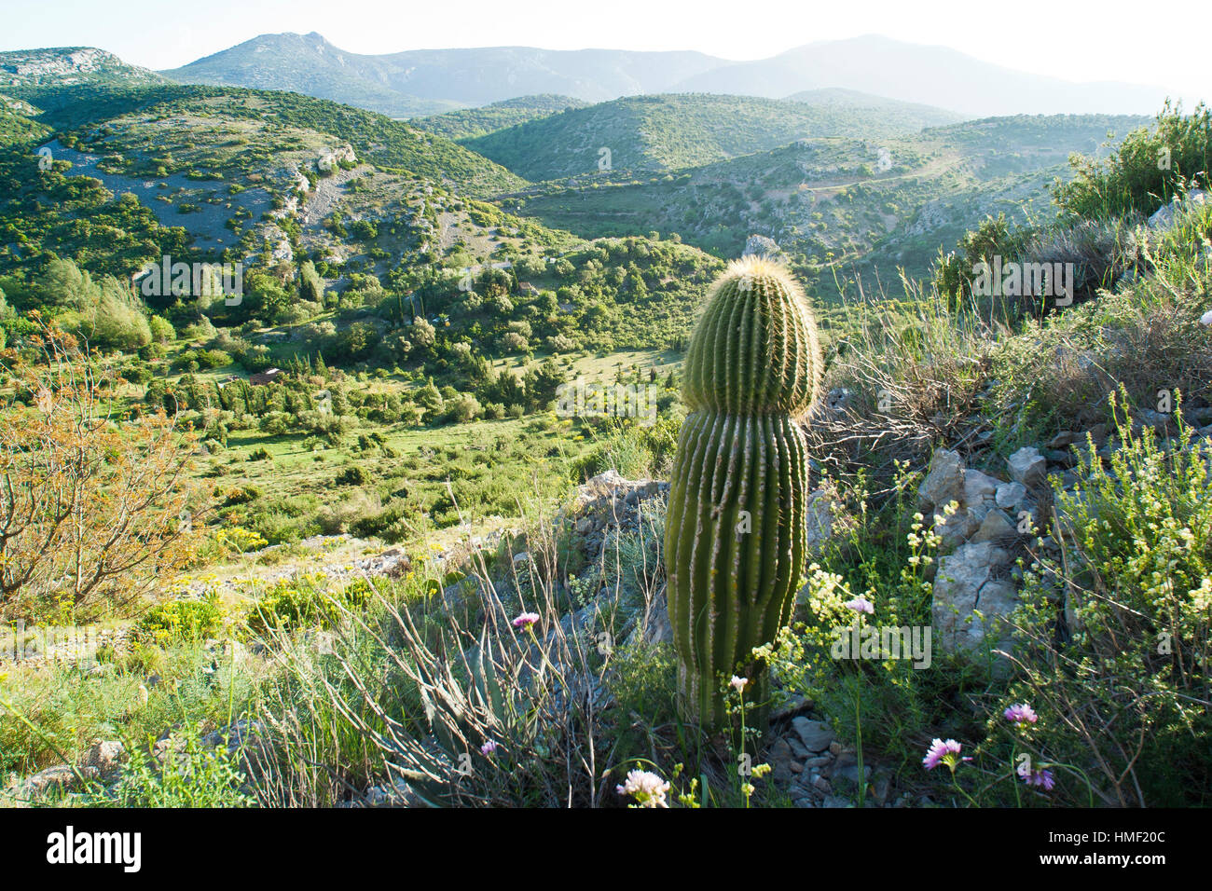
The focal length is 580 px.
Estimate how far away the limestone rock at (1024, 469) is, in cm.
297.5
